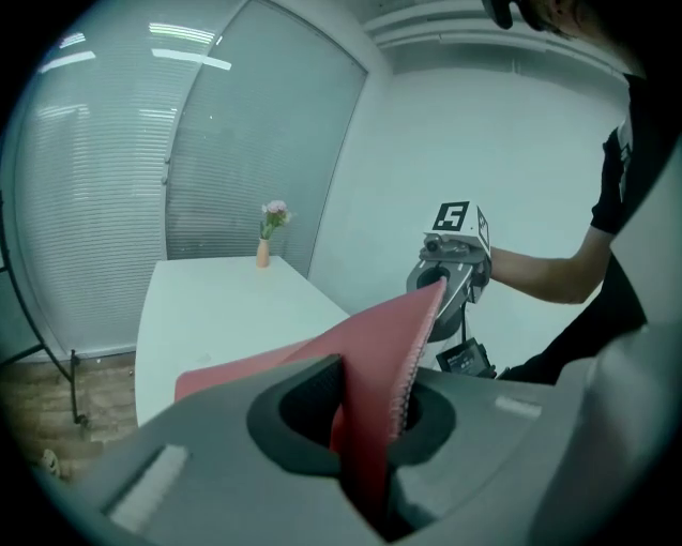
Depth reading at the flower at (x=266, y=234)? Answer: Its depth is about 26.1 inches.
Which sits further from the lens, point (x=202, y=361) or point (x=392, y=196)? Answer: Looks like point (x=392, y=196).
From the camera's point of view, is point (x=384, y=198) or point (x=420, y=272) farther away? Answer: Point (x=384, y=198) is the more distant one.
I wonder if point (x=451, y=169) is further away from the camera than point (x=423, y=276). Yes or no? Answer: Yes
